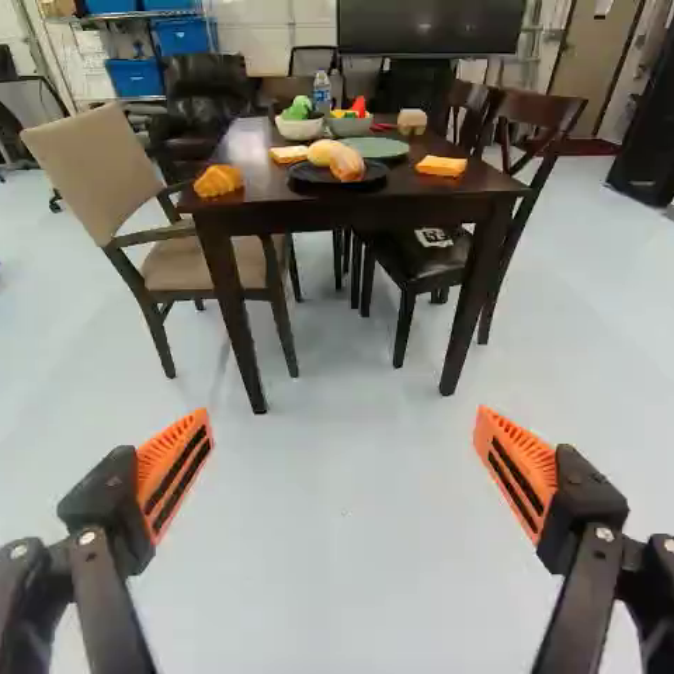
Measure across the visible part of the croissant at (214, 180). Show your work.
Physical size ≈ 10.8 cm
Opposite edges: (192, 184), (241, 176)
Size in pixels = √((241 - 192)² + (184 - 176)²) = 50 px
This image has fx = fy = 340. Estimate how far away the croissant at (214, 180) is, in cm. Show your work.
Depth = focal length × physical size / size in pixels = 340 × 10.8 / 50 = 73.4 cm
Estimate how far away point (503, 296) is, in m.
1.761
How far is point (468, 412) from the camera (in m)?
1.228
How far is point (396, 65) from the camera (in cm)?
320.1
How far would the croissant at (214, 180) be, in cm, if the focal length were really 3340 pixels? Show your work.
Depth = focal length × physical size / size in pixels = 3340 × 10.8 / 50 = 721.4 cm
